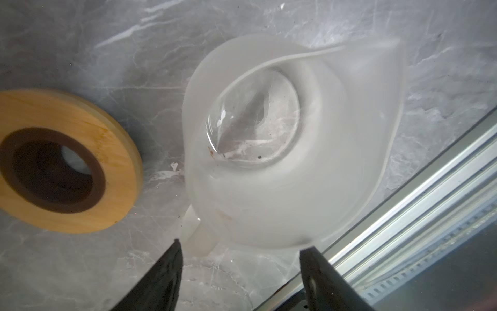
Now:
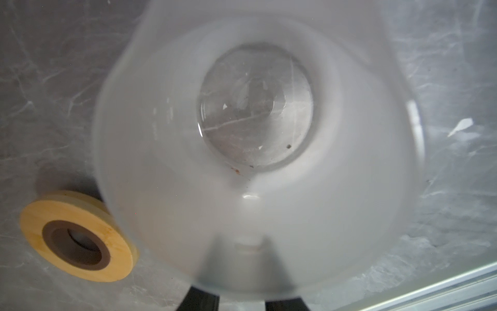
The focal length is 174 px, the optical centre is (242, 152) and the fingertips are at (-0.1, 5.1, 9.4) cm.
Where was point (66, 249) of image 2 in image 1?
[39, 187]
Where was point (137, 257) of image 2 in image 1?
[140, 179]
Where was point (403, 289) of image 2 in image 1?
[417, 180]
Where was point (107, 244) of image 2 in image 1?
[100, 159]
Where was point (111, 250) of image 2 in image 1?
[106, 169]
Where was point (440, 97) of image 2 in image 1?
out of view
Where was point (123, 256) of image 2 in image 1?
[123, 175]
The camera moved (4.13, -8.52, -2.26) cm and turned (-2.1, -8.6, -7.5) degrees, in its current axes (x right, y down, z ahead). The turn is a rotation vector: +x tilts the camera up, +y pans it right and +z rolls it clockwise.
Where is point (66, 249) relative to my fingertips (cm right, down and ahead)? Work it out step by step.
Match in image 1: (39, 187)
Lens distortion: small
Without the rotation = (39, 187) rotated by (2.1, 8.6, 7.5) degrees = (90, 155)
Shift in y = 155 - 249 = -94 px
Pixels from centre = 155 - 152 = 3 px
Depth = (focal length * move down - pixels from centre * move ahead) / shift = (174 * (-8.52) - 3 * (-2.26)) / (-94) = (-1482.48 - (-6.78)) / (-94) = -1475.7 / (-94) = 15.7 cm
Right of the camera ~ -15.8 cm
Down from the camera ~ 8.3 cm
From the fingertips = (right, down, depth) - fingertips = (-15.8, 8.3, 15.7) - (-0.1, 5.1, 9.4) = (-15.7, 3.2, 6.3) cm
Between the fingers? no
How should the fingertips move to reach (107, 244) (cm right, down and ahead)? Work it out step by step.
Match in image 1: (100, 159)
Lens distortion: small
Without the rotation = (100, 159) rotated by (2.1, 8.6, 7.5) degrees = (140, 137)
Shift in y = 137 - 244 = -107 px
Pixels from centre = 137 - 152 = -15 px
Depth = (focal length * move down - pixels from centre * move ahead) / shift = (174 * (-8.52) - (-15) * (-2.26)) / (-107) = (-1482.48 - 33.9) / (-107) = -1516.38 / (-107) = 14.2 cm
Right of the camera ~ -11.0 cm
Down from the camera ~ 7.0 cm
From the fingertips = (right, down, depth) - fingertips = (-11.0, 7.0, 14.2) - (-0.1, 5.1, 9.4) = (-10.9, 1.9, 4.8) cm
Between the fingers? no
